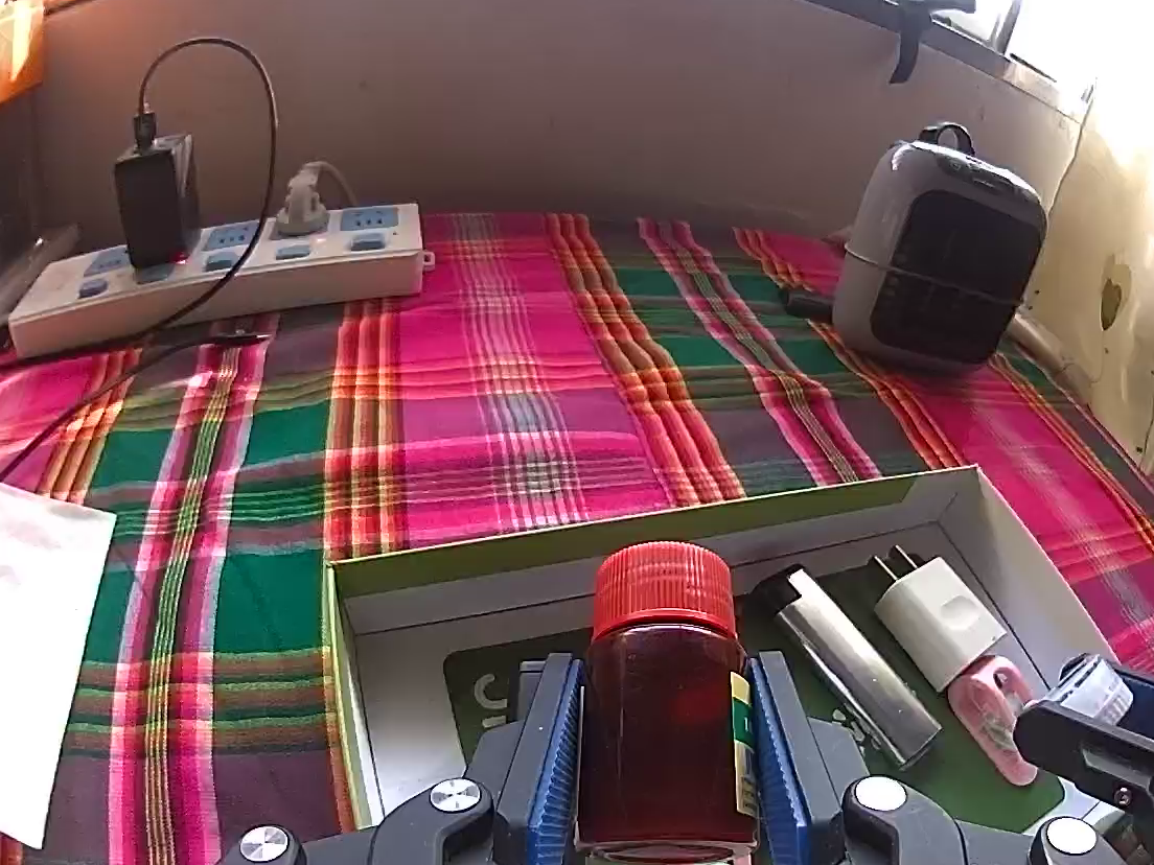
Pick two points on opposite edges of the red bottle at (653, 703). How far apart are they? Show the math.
Actual size ≈ 2.5 cm
Edges: (584, 703), (732, 703)
Apparent size = 732 - 584 = 148 px
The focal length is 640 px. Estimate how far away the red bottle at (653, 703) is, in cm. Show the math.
Distance from the camera = focal length · actual size / apparent size = 640 · 2.5 / 148 = 10.8 cm
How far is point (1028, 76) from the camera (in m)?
0.43
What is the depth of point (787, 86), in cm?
41.7
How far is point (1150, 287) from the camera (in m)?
0.44
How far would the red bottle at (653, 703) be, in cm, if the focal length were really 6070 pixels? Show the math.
Distance from the camera = focal length · actual size / apparent size = 6070 · 2.5 / 148 = 102.5 cm
